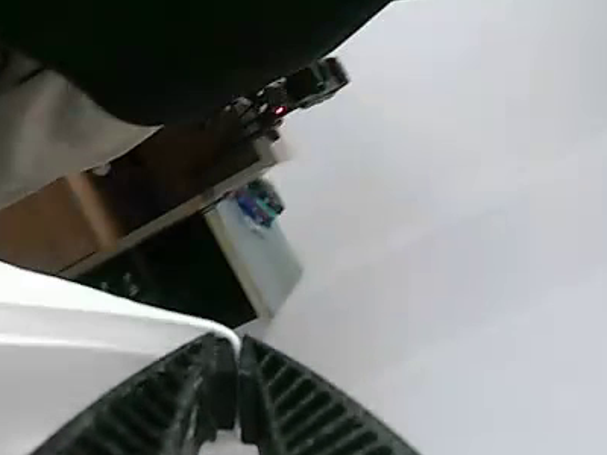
Question: Please tell me whether point [339, 187] or point [568, 293] is farther from the camera.
Answer: point [339, 187]

Question: Tell me the distance between the camera and point [487, 382]. Use m.
Answer: about 1.17 meters

Question: Report the depth value at point [100, 443]. Use m.
Answer: about 0.09 meters

Question: Less than 0.8 meters between the lens and point [422, 395]? (yes/no)
Answer: no

